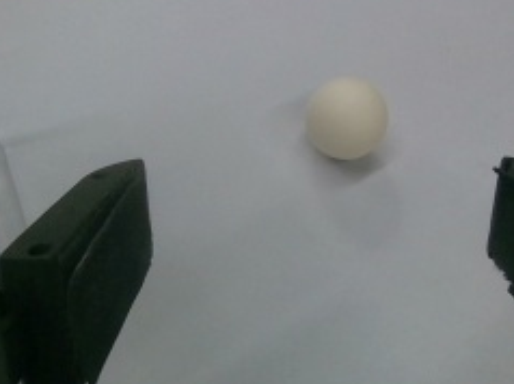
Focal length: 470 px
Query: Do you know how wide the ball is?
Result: 0.04 meters
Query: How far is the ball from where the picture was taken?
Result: 0.21 meters
